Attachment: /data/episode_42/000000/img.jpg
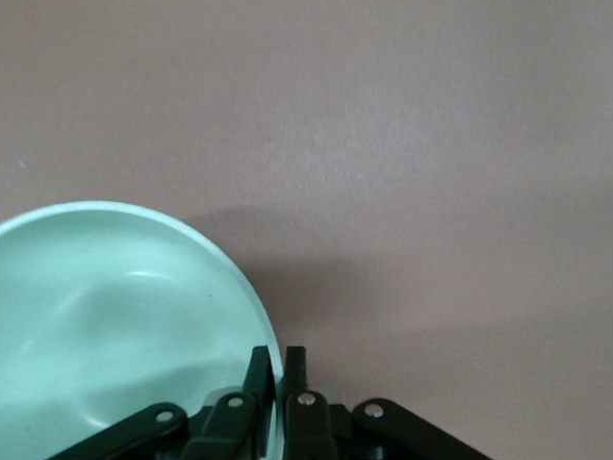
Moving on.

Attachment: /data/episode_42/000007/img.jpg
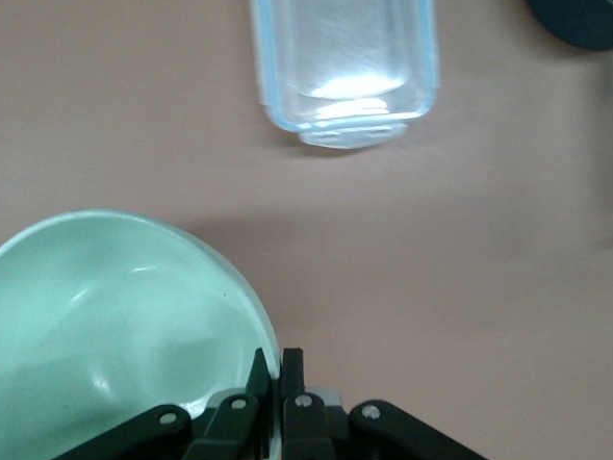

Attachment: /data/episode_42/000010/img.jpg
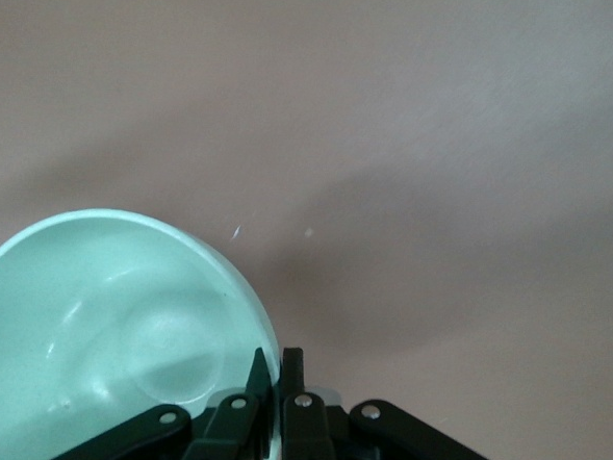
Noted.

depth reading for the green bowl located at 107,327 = 7.5 inches
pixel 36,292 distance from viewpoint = 6.5 inches
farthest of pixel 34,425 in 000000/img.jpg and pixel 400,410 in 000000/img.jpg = pixel 34,425 in 000000/img.jpg
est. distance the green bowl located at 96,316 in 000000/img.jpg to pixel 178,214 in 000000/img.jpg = 2.2 inches
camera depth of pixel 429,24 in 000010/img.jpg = 11.0 inches
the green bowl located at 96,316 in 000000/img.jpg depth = 6.7 inches
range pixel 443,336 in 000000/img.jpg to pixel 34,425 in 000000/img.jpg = 6.9 inches
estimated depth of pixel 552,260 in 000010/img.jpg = 11.2 inches
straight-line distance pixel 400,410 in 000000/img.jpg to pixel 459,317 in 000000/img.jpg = 3.4 inches
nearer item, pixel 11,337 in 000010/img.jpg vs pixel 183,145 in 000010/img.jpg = pixel 11,337 in 000010/img.jpg
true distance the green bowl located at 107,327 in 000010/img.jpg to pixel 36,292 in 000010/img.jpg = 1.4 inches
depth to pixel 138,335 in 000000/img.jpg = 6.9 inches
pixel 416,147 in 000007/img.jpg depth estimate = 14.9 inches
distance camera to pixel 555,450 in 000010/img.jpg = 11.6 inches
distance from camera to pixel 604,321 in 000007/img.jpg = 15.6 inches
